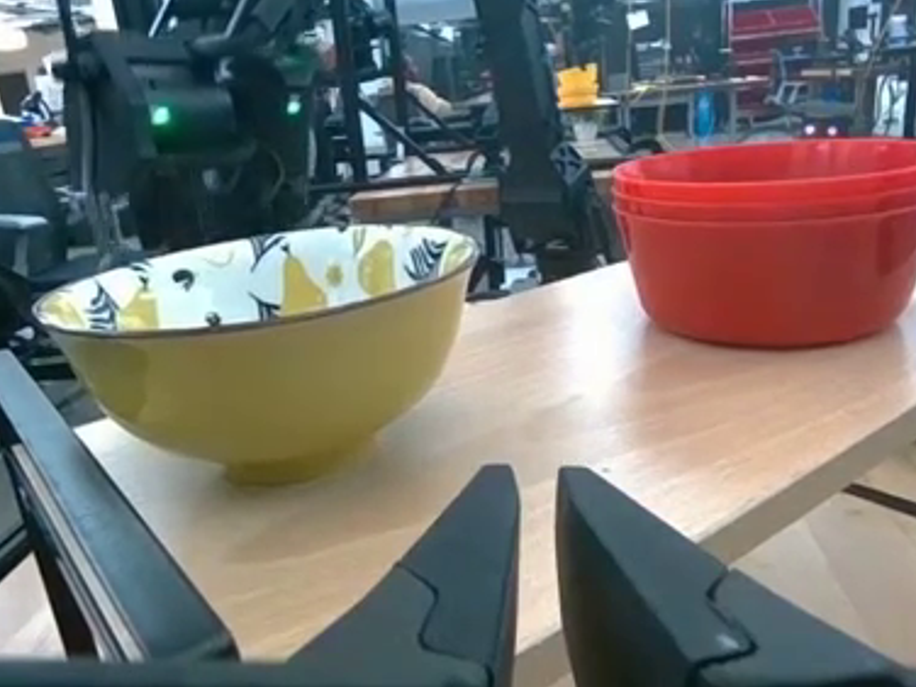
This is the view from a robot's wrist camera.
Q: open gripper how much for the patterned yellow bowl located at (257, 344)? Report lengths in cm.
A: 9.0 centimeters
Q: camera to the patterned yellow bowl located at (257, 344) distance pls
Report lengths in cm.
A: 16.8 centimeters
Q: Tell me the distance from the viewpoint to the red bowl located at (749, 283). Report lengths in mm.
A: 266 millimeters
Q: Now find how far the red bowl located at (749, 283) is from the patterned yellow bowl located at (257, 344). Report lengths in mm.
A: 172 millimeters
